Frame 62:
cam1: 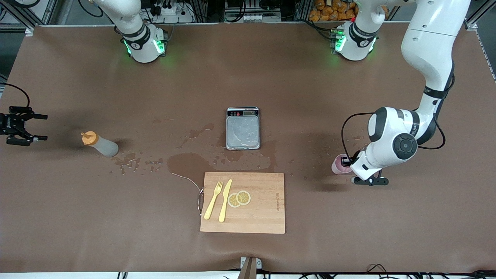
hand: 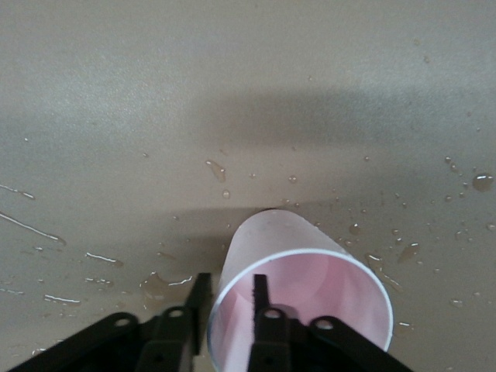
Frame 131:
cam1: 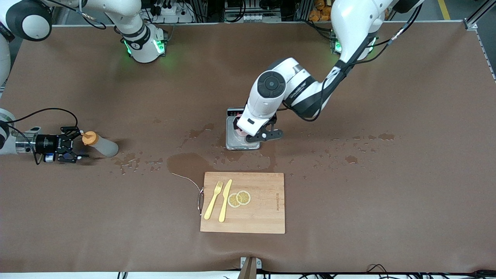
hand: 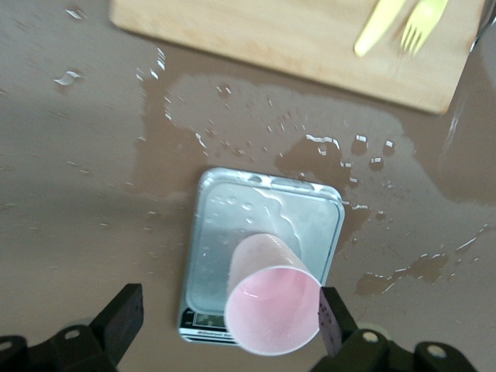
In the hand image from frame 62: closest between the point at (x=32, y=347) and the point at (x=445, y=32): the point at (x=445, y=32)
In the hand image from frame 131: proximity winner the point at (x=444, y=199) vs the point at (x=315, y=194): the point at (x=315, y=194)
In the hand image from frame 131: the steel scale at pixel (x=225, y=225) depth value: 28.6 centimetres
